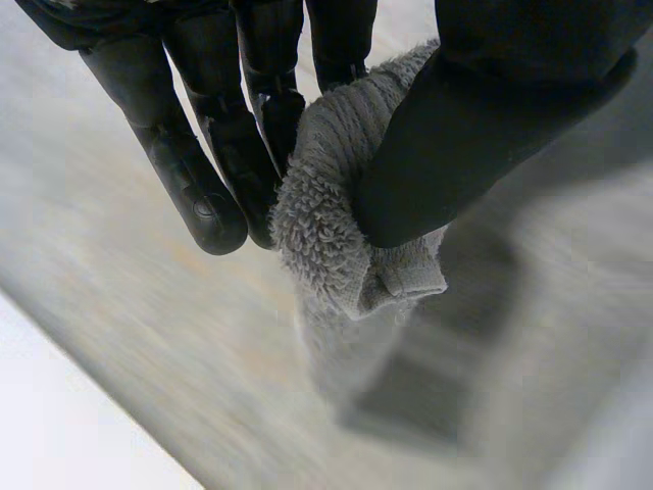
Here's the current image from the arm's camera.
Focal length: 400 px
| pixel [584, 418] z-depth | 51.7 cm. |
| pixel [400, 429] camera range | 53.6 cm. |
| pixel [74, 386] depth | 56.6 cm. |
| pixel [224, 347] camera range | 57.2 cm. |
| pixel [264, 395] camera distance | 55.9 cm. |
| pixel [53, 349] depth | 57.8 cm. |
